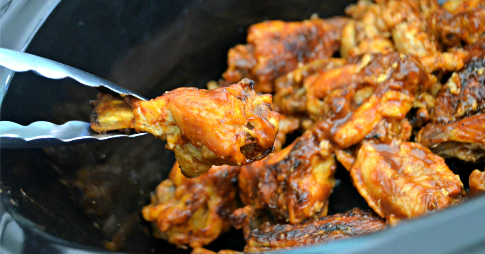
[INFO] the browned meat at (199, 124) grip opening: 0.04 metres
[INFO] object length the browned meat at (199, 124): 0.09 metres
